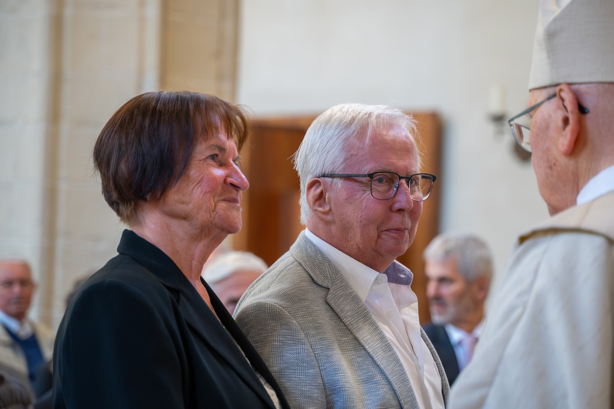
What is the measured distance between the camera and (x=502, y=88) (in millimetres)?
7493

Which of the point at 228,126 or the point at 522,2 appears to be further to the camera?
the point at 522,2

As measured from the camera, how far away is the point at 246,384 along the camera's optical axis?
173 cm

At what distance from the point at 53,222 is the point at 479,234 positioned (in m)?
3.94

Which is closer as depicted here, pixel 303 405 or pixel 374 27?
pixel 303 405

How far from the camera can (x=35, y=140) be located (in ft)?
17.1

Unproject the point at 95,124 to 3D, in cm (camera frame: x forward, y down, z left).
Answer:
(518, -49, 129)

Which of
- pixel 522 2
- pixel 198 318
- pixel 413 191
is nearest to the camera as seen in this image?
pixel 198 318

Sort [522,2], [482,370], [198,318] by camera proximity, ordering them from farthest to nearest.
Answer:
1. [522,2]
2. [198,318]
3. [482,370]

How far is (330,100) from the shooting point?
332 inches

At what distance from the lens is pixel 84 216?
5179 millimetres

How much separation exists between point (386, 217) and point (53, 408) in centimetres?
92

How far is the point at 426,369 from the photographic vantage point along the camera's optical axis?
212 centimetres

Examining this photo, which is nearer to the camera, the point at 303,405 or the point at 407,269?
the point at 303,405

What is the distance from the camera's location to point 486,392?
4.37 ft

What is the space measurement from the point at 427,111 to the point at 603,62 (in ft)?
21.0

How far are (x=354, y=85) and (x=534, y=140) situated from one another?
22.6 ft

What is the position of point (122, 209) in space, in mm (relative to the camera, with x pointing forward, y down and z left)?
(1876, 11, 409)

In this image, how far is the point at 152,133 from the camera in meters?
1.83

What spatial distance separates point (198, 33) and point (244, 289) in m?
2.21

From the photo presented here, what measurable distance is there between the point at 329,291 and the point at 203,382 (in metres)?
0.48

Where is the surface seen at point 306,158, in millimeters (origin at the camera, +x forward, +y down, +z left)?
(2200, -121, 1)

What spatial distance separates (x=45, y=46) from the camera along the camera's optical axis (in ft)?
16.8
